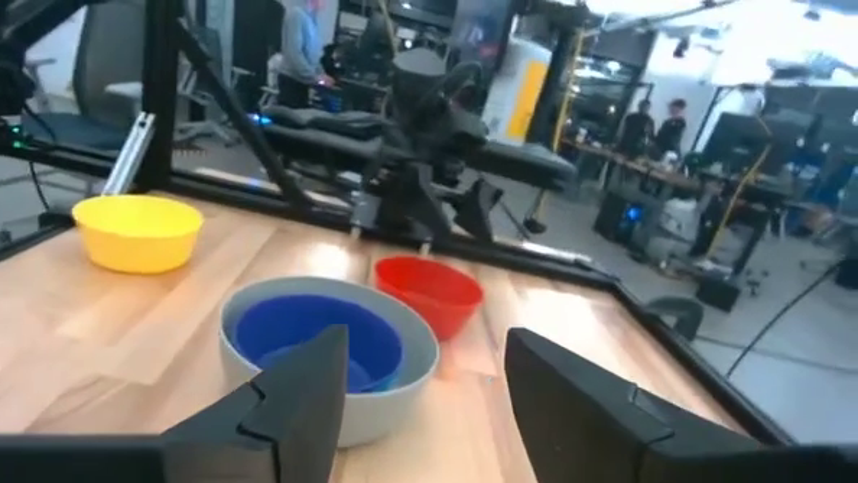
For the yellow bowl located at (117, 239) and the dark blue round plastic bowl located at (285, 320), the object closer to the fingertips of the gripper is the dark blue round plastic bowl.
toward the yellow bowl located at (117, 239), the camera-relative depth direction for the grey bowl located at (377, 411): farther
With the red bowl located at (435, 289) as the reference, the yellow bowl located at (117, 239) lies to the left in the picture.
Along the image's vertical axis, the red bowl located at (435, 289) is displaced from the grey bowl located at (377, 411) in this direction: up.
Pushing the dark blue round plastic bowl located at (285, 320) to the red bowl located at (435, 289) moves it, in depth from the camera, farther
